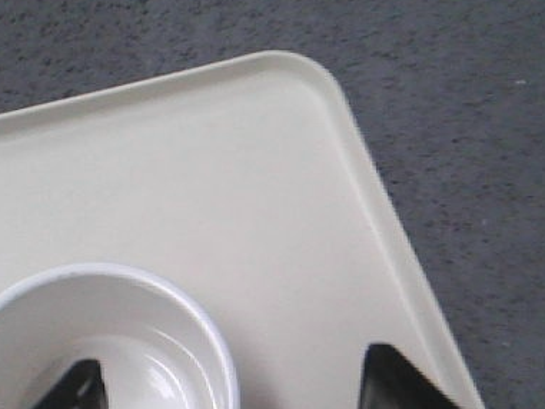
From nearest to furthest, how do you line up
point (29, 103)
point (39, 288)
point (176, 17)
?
point (39, 288), point (29, 103), point (176, 17)

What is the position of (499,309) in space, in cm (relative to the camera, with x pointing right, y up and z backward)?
(10.8, -5.0, -34.3)

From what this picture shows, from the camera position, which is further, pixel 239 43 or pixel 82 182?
pixel 239 43

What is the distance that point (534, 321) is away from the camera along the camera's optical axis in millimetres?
344

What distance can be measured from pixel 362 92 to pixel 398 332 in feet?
0.427

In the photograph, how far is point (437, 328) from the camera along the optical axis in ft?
1.063

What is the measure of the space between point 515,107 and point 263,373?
0.202 metres

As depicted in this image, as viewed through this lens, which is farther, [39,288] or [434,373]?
[434,373]

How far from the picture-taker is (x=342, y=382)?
0.315 metres

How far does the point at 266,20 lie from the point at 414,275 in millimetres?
161

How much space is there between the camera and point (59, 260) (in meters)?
0.316

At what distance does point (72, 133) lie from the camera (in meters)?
0.341

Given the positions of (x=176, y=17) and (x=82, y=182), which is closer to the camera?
(x=82, y=182)

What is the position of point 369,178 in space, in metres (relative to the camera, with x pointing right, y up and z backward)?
(0.047, 0.013, -0.349)

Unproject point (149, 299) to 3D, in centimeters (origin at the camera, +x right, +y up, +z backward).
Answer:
(-4.4, -3.4, -24.9)

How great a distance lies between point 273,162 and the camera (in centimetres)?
35.3

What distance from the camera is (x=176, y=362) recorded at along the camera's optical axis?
293 millimetres

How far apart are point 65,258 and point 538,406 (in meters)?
0.225

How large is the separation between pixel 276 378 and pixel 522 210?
0.508ft

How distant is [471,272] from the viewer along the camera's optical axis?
348mm

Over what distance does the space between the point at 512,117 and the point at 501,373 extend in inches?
5.48

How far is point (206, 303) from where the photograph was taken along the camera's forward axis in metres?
0.319

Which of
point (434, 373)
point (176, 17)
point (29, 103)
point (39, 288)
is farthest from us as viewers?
point (176, 17)
